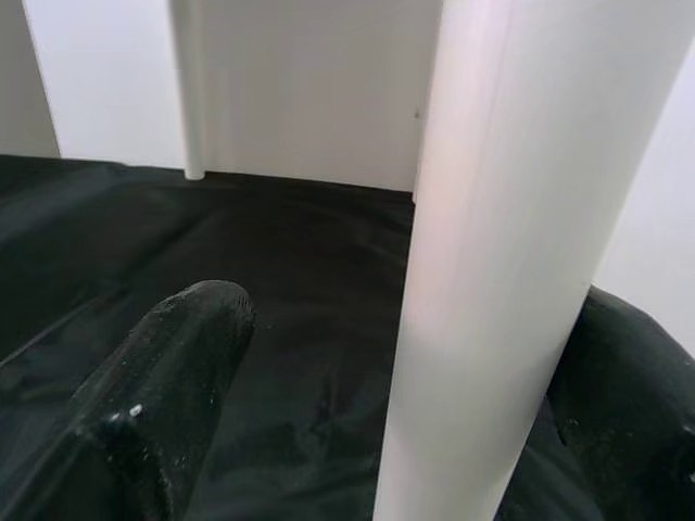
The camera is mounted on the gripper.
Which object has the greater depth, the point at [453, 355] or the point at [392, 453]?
the point at [392, 453]
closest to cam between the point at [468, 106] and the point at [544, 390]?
the point at [468, 106]
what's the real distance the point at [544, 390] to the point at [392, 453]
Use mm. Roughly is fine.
35 millimeters
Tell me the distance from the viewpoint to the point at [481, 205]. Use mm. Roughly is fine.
64 millimeters
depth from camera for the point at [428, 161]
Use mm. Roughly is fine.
72 millimeters
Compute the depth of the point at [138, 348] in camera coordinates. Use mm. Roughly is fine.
65 millimeters
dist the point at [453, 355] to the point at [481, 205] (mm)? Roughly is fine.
27 millimeters
